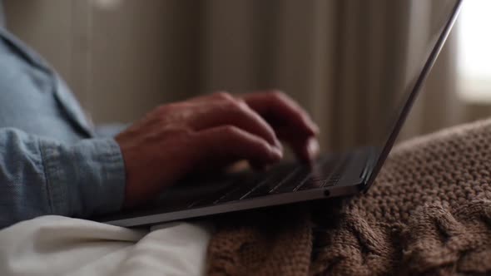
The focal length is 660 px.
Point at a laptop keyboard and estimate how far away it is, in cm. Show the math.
Pixel: (278, 180)
Endpoints: (188, 205), (346, 164)
Span in pixels = √((346 − 188)² + (205 − 164)²) = 163 px
Actual span ≈ 12.0 cm
Depth = focal length × actual span ÷ span in pixels = 660 × 12.0 ÷ 163 = 48.6 cm
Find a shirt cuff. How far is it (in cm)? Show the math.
Pixel: (84, 177)
Endpoints: (43, 162), (124, 190)
Span in pixels = √((124 − 43)² + (190 − 162)²) = 86 px
Actual span ≈ 5.7 cm
Depth = focal length × actual span ÷ span in pixels = 660 × 5.7 ÷ 86 = 43.7 cm
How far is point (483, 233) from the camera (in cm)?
37.9
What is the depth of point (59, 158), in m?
0.44
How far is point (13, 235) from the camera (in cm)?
38.3
